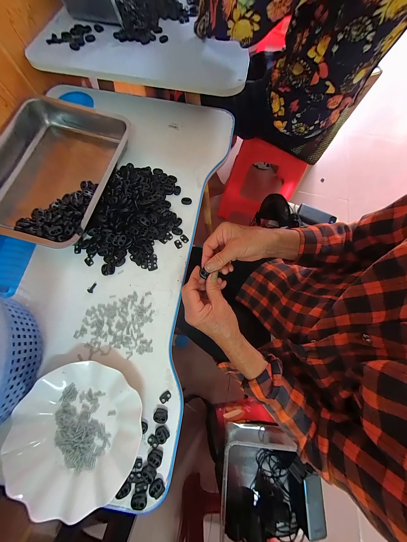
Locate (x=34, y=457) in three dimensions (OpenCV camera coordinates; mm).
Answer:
(-247, 273, 266)

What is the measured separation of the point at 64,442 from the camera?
27.1 cm

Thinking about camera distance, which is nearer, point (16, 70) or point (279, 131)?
point (16, 70)

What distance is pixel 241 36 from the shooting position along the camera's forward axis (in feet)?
1.163

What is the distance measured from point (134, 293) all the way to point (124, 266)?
0.059m

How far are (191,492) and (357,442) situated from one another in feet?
2.896

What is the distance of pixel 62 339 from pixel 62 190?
1.036 feet

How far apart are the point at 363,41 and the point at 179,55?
41.9 centimetres

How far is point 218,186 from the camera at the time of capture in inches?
40.72

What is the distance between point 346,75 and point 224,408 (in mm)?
1185

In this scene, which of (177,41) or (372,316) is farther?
(177,41)

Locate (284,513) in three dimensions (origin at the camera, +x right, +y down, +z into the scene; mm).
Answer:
(217, 647, 487)

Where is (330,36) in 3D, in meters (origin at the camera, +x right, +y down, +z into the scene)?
(0.293, -0.544, 0.422)

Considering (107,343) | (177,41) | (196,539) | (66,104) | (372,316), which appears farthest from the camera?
(196,539)

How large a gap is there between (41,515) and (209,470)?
885 millimetres

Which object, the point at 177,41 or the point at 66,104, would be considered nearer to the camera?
the point at 66,104

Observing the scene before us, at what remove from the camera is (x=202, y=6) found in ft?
1.372

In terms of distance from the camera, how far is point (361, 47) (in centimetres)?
41.8

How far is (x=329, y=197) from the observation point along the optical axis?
62.19 inches

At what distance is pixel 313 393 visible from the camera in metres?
0.310

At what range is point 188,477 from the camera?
2.638 ft

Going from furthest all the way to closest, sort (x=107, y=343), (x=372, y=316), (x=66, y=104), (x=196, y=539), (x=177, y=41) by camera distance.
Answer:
(x=196, y=539) > (x=177, y=41) > (x=66, y=104) > (x=107, y=343) > (x=372, y=316)

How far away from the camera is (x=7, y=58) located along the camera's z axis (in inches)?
15.14
